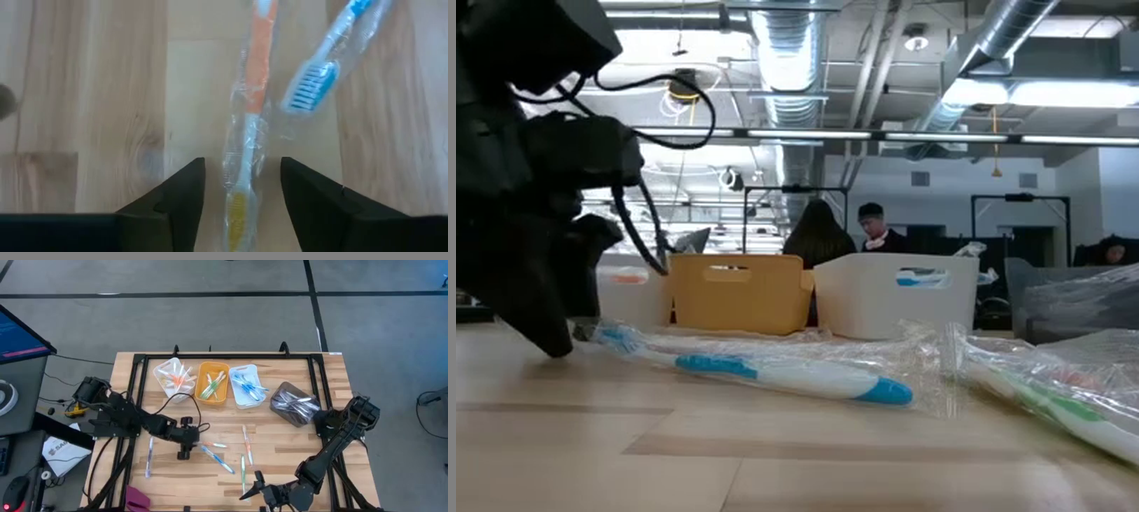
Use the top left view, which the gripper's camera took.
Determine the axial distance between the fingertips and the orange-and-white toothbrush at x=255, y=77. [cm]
0.7 centimetres
